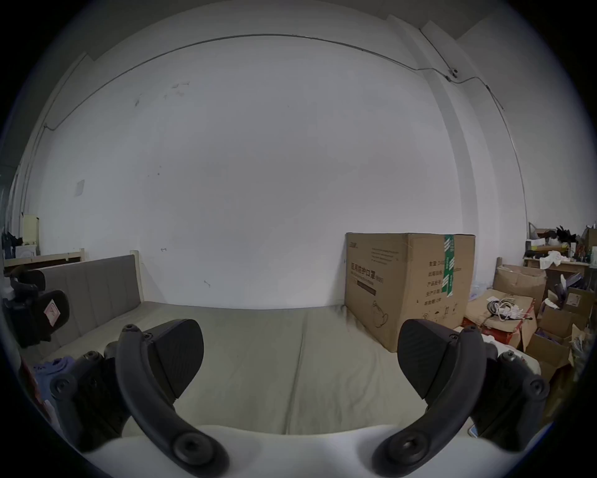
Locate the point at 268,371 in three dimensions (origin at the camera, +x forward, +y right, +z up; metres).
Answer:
(0.501, -0.104, -0.463)

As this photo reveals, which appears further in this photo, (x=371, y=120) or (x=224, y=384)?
(x=371, y=120)

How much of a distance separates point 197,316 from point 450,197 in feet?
7.52

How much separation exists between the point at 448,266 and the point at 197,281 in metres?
1.41

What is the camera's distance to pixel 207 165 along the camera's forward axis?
101.6 cm

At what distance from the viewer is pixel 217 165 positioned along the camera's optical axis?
1.03 meters

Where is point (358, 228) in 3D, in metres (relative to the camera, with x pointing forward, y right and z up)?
(1.163, 0.412, 0.074)

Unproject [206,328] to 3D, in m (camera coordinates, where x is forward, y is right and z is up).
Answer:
(0.763, -0.475, -0.460)

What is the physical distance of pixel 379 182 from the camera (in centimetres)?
116.7

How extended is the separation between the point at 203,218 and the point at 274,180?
51.8 cm

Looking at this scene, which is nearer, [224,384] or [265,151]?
[224,384]

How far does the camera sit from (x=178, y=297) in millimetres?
1007

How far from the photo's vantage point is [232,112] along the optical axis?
3.343 feet

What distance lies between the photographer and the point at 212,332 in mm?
728

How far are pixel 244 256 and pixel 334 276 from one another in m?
0.60

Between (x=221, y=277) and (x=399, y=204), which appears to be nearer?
(x=221, y=277)

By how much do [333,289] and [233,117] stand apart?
1.42 metres

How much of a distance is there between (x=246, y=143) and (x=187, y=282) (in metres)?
1.02

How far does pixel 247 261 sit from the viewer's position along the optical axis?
1075mm

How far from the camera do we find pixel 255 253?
1081mm

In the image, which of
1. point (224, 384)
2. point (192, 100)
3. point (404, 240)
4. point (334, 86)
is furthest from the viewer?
point (334, 86)

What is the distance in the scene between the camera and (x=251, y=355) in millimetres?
591

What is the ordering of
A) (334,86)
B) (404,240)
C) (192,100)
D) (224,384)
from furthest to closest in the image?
(334,86) → (192,100) → (404,240) → (224,384)
